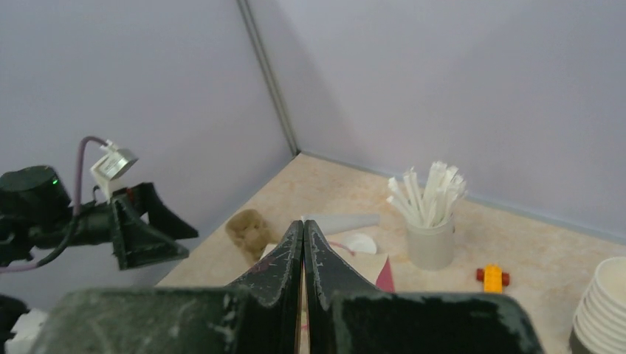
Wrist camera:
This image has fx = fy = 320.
Of the two, the spot at x=263, y=113 and the spot at x=525, y=136, the farther is the spot at x=263, y=113.
Of the two, the spot at x=243, y=146 and the spot at x=387, y=125, the farther is the spot at x=243, y=146.
Of the two, the spot at x=232, y=168 and the spot at x=525, y=263, the farther is the spot at x=232, y=168.
In this image, the depth of the spot at x=335, y=144 is roughly 1.133 meters.
